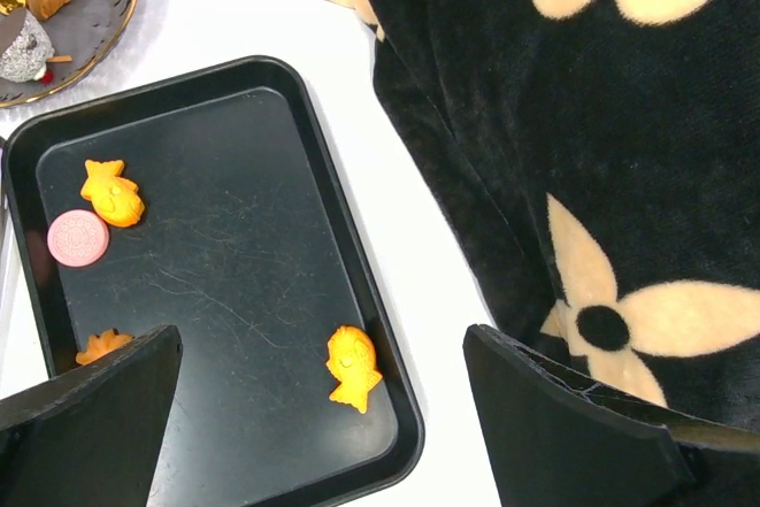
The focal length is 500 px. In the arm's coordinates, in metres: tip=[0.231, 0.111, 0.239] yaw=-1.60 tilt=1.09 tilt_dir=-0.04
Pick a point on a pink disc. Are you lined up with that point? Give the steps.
Pink disc: pixel (79, 230)
Where the gripper would land if lowered vertically: (317, 362)
Error right in the image ≈ -0.184 m
Error up in the image ≈ 0.100 m
Image right, in the arm's axes = (cos(yaw), sin(yaw)) = (cos(-1.60), sin(-1.60)) = (-0.029, -1.000)
Image up, in the arm's axes = (-sin(yaw), cos(yaw)) = (1.000, -0.029)
Move = error right × image right + error up × image up = -0.184 × (-0.029, -1.000) + 0.100 × (1.000, -0.029) = (0.105, 0.181) m
New position = tip + move = (0.231, 0.111) + (0.105, 0.181) = (0.336, 0.292) m
Distance to move = √(0.105² + 0.181²) = 0.209 m
Lined up (within 0.02 m)? 0.209 ≥ 0.02, so no
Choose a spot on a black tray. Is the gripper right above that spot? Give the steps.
Black tray: pixel (238, 264)
Where the gripper would land if lowered vertically: (317, 362)
Error right in the image ≈ -0.061 m
Error up in the image ≈ 0.074 m
Image right, in the arm's axes = (cos(yaw), sin(yaw)) = (cos(-1.60), sin(-1.60)) = (-0.029, -1.000)
Image up, in the arm's axes = (-sin(yaw), cos(yaw)) = (1.000, -0.029)
Move = error right × image right + error up × image up = -0.061 × (-0.029, -1.000) + 0.074 × (1.000, -0.029) = (0.076, 0.059) m
New position = tip + move = (0.231, 0.111) + (0.076, 0.059) = (0.307, 0.170) m
Distance to move = √(0.076² + 0.059²) = 0.096 m
Lined up (within 0.02 m)? 0.096 ≥ 0.02, so no
